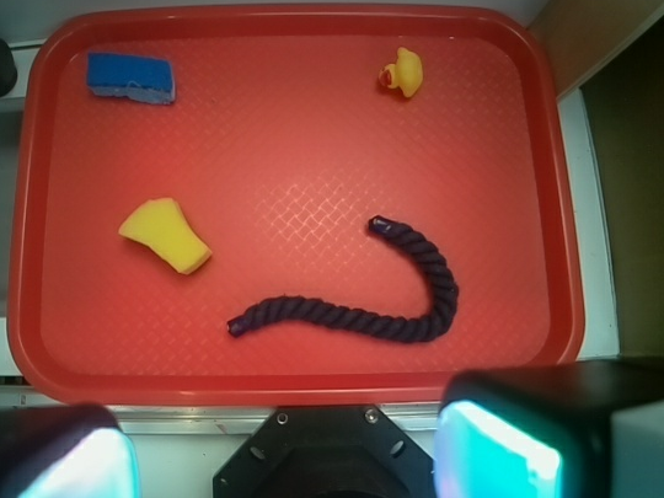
How far are the blue sponge at pixel x=132, y=75 and the surface at x=9, y=385 from each other? Report lengths in metres. Answer: 0.251
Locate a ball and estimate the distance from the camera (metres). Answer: not in the image
Give a pixel on a yellow sponge, and its distance along the optical axis in metres. Answer: x=167, y=235, 0.257 m
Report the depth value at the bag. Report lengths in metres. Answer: no bag visible
Can you see the tray? Answer: yes
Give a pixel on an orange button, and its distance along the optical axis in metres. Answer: no orange button in this image
how far the surface at x=196, y=209 from the surface at x=269, y=269
Report lengths in metres. Answer: 0.070
